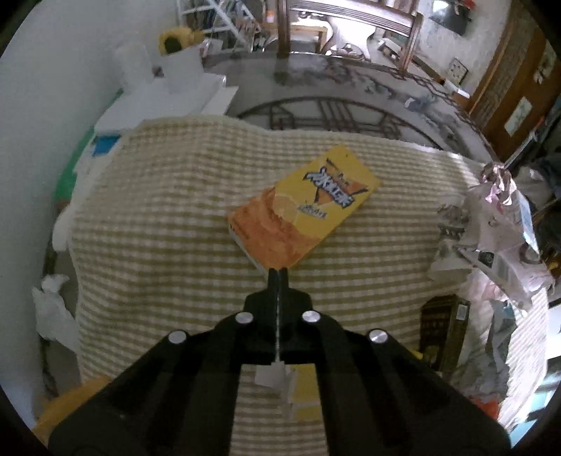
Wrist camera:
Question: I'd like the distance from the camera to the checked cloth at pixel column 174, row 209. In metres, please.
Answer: 0.171 metres

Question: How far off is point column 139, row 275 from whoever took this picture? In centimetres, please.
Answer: 15.4 centimetres

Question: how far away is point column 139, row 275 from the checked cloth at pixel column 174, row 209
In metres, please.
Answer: 0.066 metres

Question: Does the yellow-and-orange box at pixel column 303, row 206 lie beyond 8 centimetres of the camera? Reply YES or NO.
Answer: YES

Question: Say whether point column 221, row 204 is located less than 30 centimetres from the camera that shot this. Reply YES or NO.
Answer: YES

